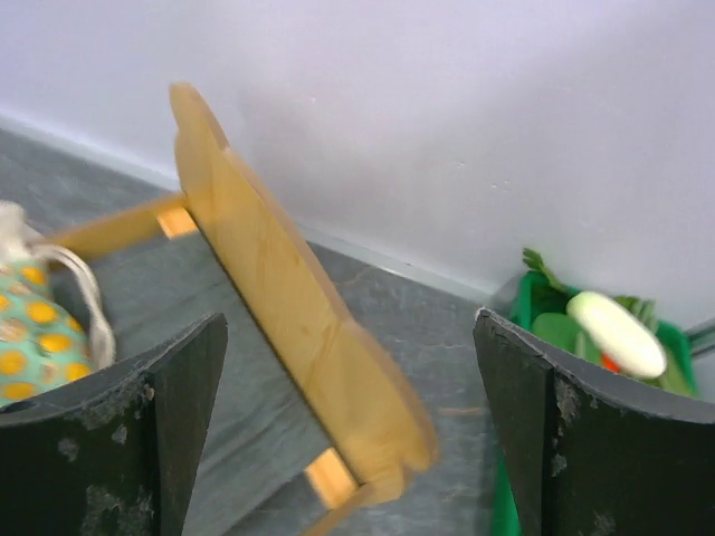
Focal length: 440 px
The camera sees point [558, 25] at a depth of 36 cm.
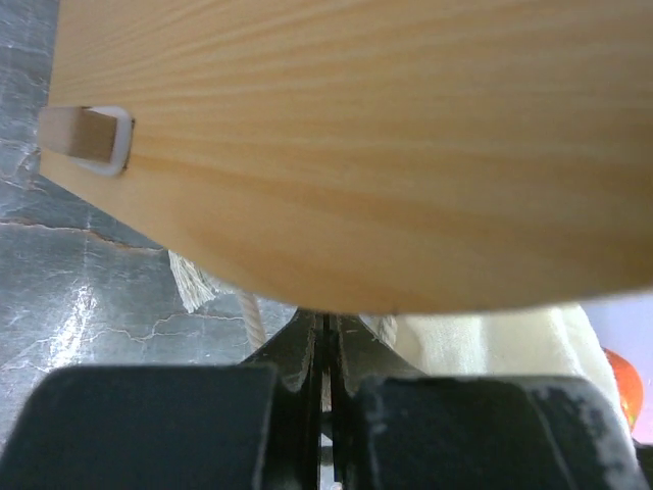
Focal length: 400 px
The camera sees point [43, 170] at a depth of 14 cm.
